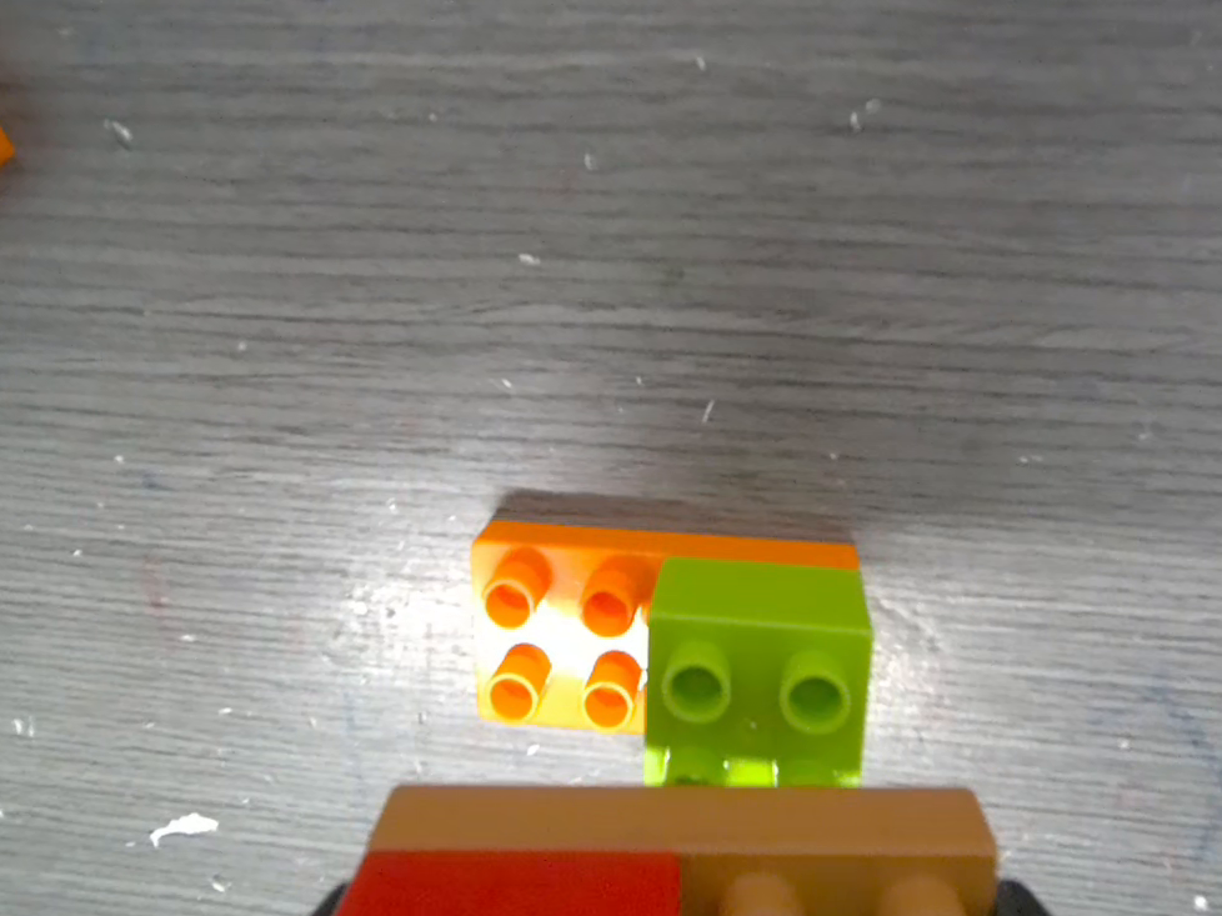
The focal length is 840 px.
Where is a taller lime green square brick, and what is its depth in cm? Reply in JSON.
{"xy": [757, 647], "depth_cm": 11.4}
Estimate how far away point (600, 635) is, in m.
0.134
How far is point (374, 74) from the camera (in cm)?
12.8
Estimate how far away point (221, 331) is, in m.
0.142
